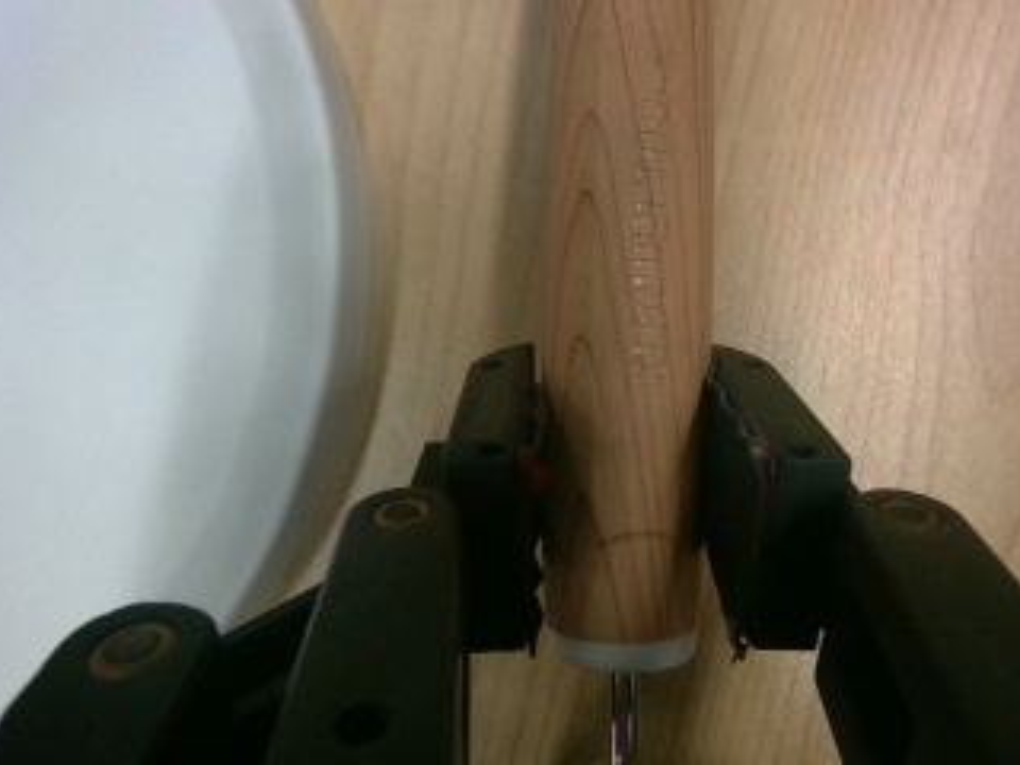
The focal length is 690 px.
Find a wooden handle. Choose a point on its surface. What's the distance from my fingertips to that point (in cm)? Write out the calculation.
Where the fingertips would meet: at (614, 422), depth ≈ 11.2 cm
Wooden handle: at (629, 278), depth ≈ 7.6 cm
Forward = object depth - fingertip depth = 7.6 - 11.2 = -3.6 cm
Right of the fingertips ≈ -0.2 cm
Down from the fingertips ≈ -1.8 cm
Straight-line distance = √(forward² + right² + down²) = √((-3.6)² + (-0.2)² + (-1.8)²) = 4.0 cm
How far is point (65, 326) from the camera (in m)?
0.12
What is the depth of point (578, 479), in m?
0.08
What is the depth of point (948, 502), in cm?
11.0
